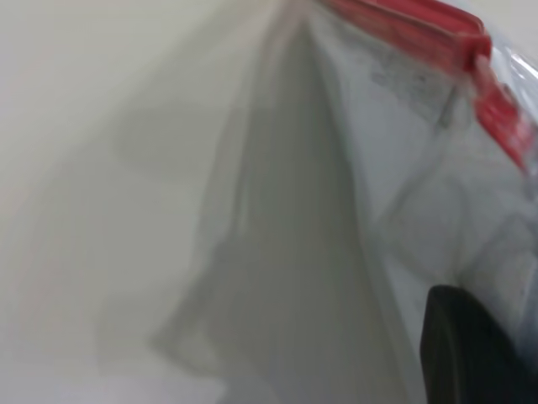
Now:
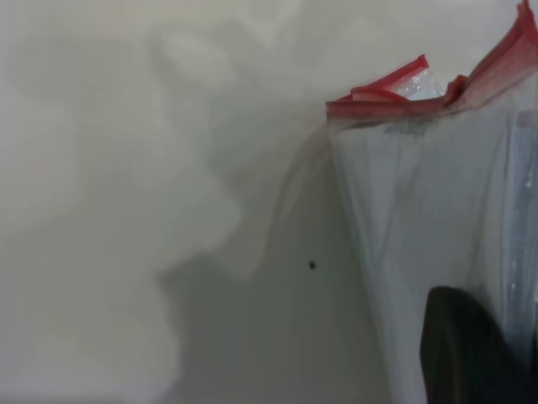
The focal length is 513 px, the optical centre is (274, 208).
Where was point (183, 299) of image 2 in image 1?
[353, 220]
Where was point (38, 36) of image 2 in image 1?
out of view
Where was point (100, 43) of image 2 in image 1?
out of view
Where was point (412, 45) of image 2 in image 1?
out of view
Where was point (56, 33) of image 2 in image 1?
out of view
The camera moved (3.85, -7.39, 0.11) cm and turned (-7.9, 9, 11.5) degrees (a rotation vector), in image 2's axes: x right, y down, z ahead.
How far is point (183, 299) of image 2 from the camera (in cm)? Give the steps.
Match in image 1: (353, 220)
Lens distortion: small
Without the rotation = (353, 220) rotated by (7.9, -9, -11.5) degrees = (266, 142)
Parallax in y = 142 - 299 = -157 px
Pixels from centre = 142 - 208 = -66 px
Depth = (focal length * move down - pixels from centre * move ahead) / parallax = (513 * (-7.39) - (-66) * 0.11) / (-157) = (-3791.07 - (-7.26)) / (-157) = -3783.81 / (-157) = 24.1 cm
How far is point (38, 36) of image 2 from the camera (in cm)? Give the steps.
Match in image 1: out of view, so can't triangulate
Depth ≈ 26.6 cm
